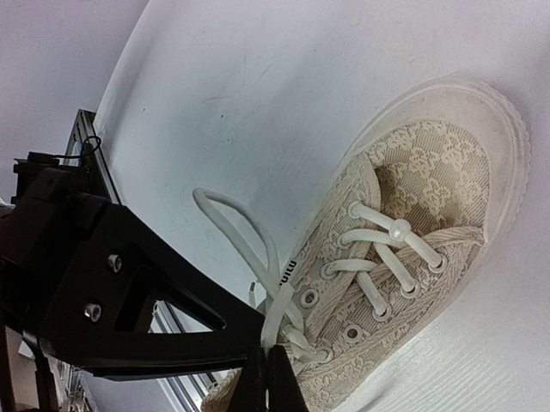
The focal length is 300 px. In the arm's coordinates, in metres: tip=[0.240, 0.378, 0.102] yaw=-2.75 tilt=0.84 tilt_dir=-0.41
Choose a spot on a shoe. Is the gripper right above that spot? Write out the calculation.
Shoe: at (424, 193)
Going straight down, the gripper lands at: (323, 329)
Gap right in the picture ≈ 0.040 m
Gap up in the picture ≈ 0.060 m
Picture right, in the arm's axes = (cos(yaw), sin(yaw)) = (cos(-2.75), sin(-2.75)) = (-0.924, -0.382)
Picture up, in the arm's axes = (-sin(yaw), cos(yaw)) = (0.382, -0.924)
Move = gap right · picture right + gap up · picture up = 0.040 · (-0.924, -0.382) + 0.060 · (0.382, -0.924) = (-0.014, -0.071) m
New position = tip + move = (0.240, 0.378) + (-0.014, -0.071) = (0.226, 0.307) m
Length of the move = √((-0.014)² + (-0.071)²) = 0.072 m
Lined up (within 0.02 m)? 0.072 ≥ 0.02, so no
